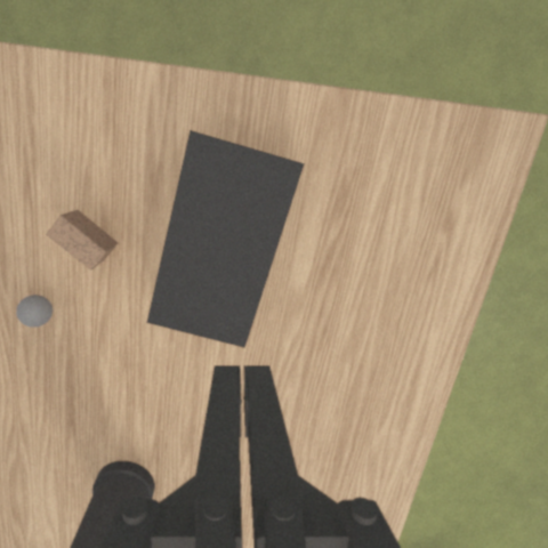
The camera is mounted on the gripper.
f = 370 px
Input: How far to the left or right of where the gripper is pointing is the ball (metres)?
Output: Left 0.237 m
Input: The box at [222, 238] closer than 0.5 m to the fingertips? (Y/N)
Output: Y
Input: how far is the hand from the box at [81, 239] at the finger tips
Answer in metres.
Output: 0.329 m
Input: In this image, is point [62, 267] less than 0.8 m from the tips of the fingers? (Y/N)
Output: Y
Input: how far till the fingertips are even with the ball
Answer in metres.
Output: 0.294 m
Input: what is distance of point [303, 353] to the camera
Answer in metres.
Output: 0.486 m
